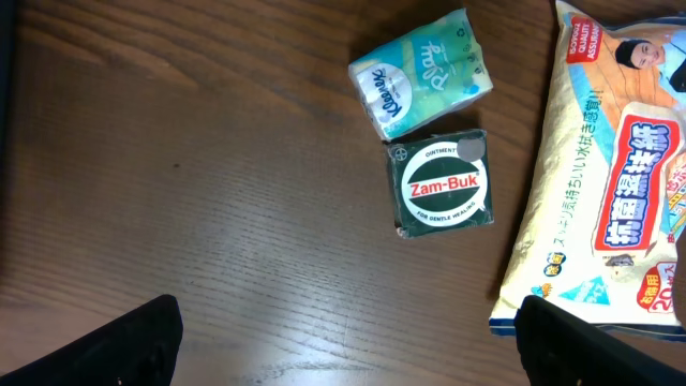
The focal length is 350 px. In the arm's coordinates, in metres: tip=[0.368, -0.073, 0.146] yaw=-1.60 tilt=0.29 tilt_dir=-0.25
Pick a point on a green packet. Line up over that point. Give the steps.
Green packet: at (420, 76)
Where the gripper would land: (330, 203)
Offset right in the picture ≈ 0.053 m
Offset up in the picture ≈ 0.082 m
Picture right, in the arm's axes = (cos(yaw), sin(yaw)) = (cos(-1.60), sin(-1.60)) = (-0.029, -1.000)
Picture up, in the arm's axes = (-sin(yaw), cos(yaw)) = (1.000, -0.029)
Move = offset right × picture right + offset up × picture up = 0.053 × (-0.029, -1.000) + 0.082 × (1.000, -0.029) = (0.080, -0.055) m
Target = tip + move = (0.368, -0.073) + (0.080, -0.055) = (0.448, -0.128) m
Distance to move = √(0.080² + (-0.055)²) = 0.097 m
Already lined up (within 0.02 m)? 0.097 ≥ 0.02, so no
